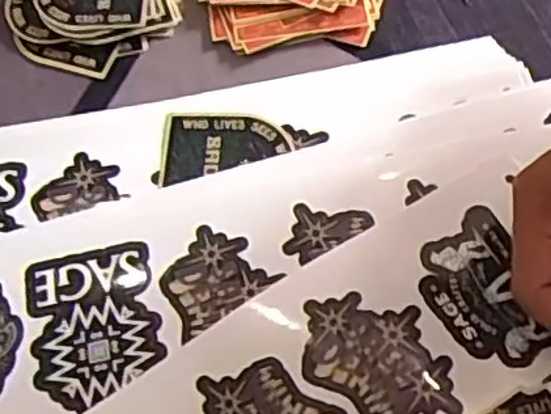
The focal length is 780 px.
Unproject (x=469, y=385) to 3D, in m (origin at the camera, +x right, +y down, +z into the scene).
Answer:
(0.082, 0.075, 0.322)

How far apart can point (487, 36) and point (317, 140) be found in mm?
122

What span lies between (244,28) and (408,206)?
0.508 ft

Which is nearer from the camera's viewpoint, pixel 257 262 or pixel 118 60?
pixel 257 262

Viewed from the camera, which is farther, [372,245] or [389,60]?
[389,60]

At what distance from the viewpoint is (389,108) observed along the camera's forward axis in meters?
0.402

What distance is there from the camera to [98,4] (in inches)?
18.24

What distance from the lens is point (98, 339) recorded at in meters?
0.361

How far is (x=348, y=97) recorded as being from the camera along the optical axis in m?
0.411

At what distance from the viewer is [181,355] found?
0.353 meters

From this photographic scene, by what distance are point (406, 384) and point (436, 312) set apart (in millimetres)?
38

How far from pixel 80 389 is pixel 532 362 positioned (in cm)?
19.8

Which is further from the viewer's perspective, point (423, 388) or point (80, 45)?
point (80, 45)

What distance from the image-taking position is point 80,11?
46.1 centimetres

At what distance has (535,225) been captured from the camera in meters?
0.307

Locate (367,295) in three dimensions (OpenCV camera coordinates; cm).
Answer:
(4.2, 4.0, 35.1)

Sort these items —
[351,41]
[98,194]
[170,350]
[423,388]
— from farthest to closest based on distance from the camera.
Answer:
[351,41], [98,194], [170,350], [423,388]

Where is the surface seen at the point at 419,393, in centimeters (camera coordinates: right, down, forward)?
(6.0, 7.8, 32.2)

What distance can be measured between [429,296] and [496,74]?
0.136 m

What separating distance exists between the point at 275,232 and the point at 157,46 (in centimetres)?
15.4

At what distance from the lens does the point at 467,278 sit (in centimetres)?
35.7

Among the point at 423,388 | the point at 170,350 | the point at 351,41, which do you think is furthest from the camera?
the point at 351,41

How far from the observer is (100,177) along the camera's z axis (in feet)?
1.312
